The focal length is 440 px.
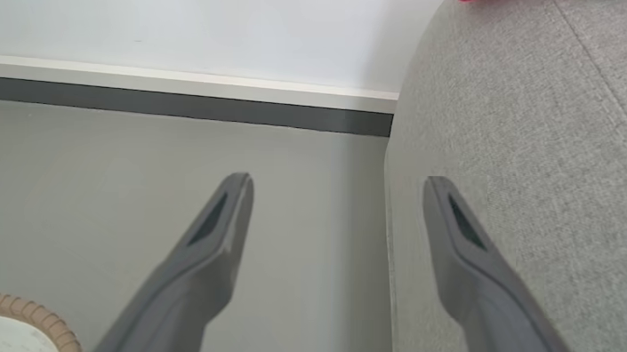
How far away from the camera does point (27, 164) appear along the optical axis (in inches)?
19.91

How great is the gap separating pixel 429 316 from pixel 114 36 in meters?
0.473

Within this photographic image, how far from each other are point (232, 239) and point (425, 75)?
21.5cm

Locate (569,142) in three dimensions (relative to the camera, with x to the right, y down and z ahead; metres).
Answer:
(0.092, -0.012, 0.148)

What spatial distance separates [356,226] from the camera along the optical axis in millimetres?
491

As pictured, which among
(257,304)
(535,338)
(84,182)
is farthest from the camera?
(84,182)

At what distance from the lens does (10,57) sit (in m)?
0.533

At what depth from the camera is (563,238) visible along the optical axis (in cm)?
13.4

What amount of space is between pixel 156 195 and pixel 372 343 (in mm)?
281

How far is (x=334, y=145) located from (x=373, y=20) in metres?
0.171

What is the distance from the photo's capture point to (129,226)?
0.467 meters

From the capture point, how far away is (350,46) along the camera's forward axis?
490 mm

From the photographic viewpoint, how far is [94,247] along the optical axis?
0.447 m

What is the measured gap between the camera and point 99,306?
0.410 m

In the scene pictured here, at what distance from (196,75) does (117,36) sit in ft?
0.310

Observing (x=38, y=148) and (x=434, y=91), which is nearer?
(x=434, y=91)

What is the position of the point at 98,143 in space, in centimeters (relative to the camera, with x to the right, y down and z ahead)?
(-26.0, -4.0, 53.5)

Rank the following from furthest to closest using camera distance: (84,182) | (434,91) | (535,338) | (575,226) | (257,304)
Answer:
(84,182) → (257,304) → (434,91) → (575,226) → (535,338)

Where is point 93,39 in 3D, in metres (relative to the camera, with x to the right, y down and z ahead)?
(-0.257, -0.159, 0.511)

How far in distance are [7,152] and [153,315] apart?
0.551m

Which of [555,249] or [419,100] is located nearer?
[555,249]

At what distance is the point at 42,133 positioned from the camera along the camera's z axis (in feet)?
1.763

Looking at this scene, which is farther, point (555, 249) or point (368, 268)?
point (368, 268)
